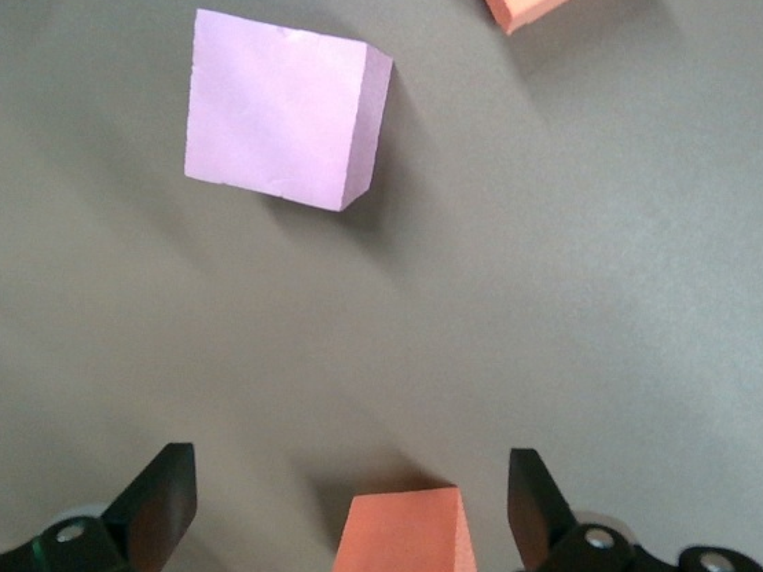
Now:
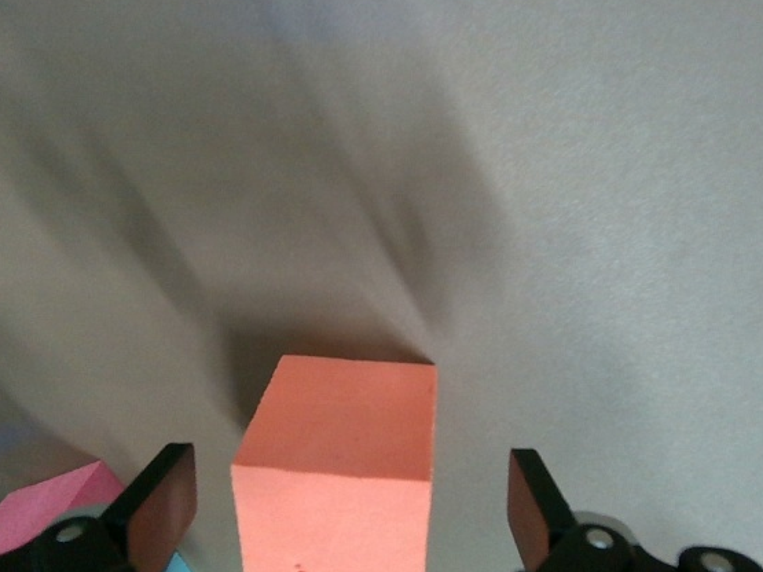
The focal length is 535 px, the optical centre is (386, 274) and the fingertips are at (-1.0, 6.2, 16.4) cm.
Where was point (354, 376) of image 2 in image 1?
[402, 504]
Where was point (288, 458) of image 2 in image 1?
[364, 571]
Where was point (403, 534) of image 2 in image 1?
out of view
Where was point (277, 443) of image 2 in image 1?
[356, 562]
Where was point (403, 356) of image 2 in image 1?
[434, 484]
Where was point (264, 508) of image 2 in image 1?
out of view
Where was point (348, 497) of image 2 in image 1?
out of view
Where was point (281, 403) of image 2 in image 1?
[356, 533]
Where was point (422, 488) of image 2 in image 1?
out of view
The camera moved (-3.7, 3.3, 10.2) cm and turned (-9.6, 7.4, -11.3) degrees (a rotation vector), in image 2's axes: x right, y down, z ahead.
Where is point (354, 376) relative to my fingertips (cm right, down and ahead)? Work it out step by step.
Match in image 1: (402, 504)
Lens distortion: small
With the camera's turn undone = (402, 504) rotated by (9.6, -7.4, 11.3) degrees = (299, 398)
Disparity in x = 299 - 354 = -55 px
Pixels from centre = 299 - 386 = -87 px
Depth = (focal length * move right - pixels from centre * move ahead) / disparity = (535 * (-3.7) - (-87) * 10.2) / (-55) = (-1979.5 - (-887.4)) / (-55) = -1092.1 / (-55) = 19.9 cm
Right of the camera = (x - centre x) * depth / focal length = (354 - 386) * 19.9 / 535 = -1.2 cm
Down from the camera = (y - centre y) * depth / focal length = (376 - 274) * 19.9 / 535 = 3.8 cm
Offset = (right, down, depth) - fingertips = (-1.2, 3.8, 19.9) - (-1.0, 6.2, 16.4) = (-0.2, -2.4, 3.5) cm
Is that point where the fingertips would close? no
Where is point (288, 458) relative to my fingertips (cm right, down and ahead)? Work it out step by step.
Match in image 1: (364, 571)
Lens distortion: small
With the camera's turn undone = (364, 571) rotated by (9.6, -7.4, 11.3) degrees = (252, 452)
Disparity in x = 252 - 288 = -36 px
Pixels from centre = 252 - 386 = -134 px
Depth = (focal length * move right - pixels from centre * move ahead) / disparity = (535 * (-3.7) - (-134) * 10.2) / (-36) = (-1979.5 - (-1366.8)) / (-36) = -612.7 / (-36) = 17.0 cm
Right of the camera = (x - centre x) * depth / focal length = (288 - 386) * 17.0 / 535 = -3.1 cm
Down from the camera = (y - centre y) * depth / focal length = (458 - 274) * 17.0 / 535 = 5.8 cm
Offset = (right, down, depth) - fingertips = (-3.1, 5.8, 17.0) - (-1.0, 6.2, 16.4) = (-2.1, -0.4, 0.6) cm
Is that point where the fingertips would close? maybe
